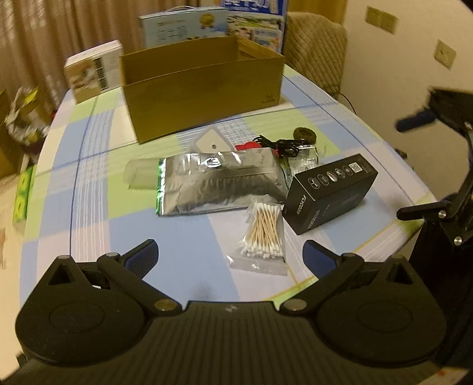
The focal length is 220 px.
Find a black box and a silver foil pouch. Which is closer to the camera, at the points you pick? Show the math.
Black box: pixel (322, 193), depth ≈ 23.4 cm
Silver foil pouch: pixel (194, 183), depth ≈ 29.1 cm
Compare the depths: 23.4 < 29.1
Answer: black box
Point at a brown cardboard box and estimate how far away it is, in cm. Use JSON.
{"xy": [184, 84], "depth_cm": 35.3}
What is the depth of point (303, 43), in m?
0.759
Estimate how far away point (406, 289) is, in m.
0.052
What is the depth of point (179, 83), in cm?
34.8
